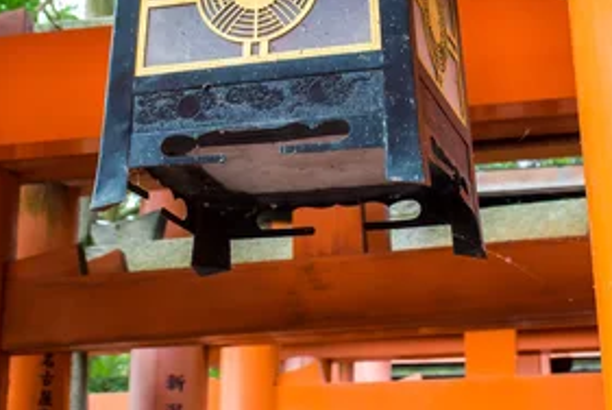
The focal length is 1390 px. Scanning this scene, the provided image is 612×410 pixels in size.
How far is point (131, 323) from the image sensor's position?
6220mm

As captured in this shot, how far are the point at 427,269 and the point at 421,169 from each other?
3.87 meters

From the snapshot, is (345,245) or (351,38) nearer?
(351,38)

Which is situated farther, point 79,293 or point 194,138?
point 79,293

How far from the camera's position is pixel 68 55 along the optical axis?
4.57 m

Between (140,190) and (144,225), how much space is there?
189 inches

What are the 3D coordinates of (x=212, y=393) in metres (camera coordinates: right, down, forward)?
(-0.82, 1.64, 12.15)

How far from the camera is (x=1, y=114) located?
4.56 m

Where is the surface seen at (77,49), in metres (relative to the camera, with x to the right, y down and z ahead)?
(-0.76, -0.52, 4.56)

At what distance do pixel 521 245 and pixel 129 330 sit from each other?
1765mm

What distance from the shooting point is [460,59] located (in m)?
2.74

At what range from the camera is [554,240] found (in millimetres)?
5856

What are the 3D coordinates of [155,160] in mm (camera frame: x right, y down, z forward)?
(-251, -74, 2309)

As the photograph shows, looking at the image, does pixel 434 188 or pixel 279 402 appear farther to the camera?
pixel 279 402

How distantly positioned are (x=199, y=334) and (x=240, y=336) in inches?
7.5

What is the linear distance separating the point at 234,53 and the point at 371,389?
25.9 ft

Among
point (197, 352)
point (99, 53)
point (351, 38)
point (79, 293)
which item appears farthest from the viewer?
point (197, 352)

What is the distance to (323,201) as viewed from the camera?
2689 mm

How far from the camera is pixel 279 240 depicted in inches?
268

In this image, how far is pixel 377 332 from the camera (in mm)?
6207

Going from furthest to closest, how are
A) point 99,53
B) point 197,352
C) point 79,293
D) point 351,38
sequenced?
point 197,352
point 79,293
point 99,53
point 351,38

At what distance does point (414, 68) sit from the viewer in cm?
224

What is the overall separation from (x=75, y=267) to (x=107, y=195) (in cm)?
416
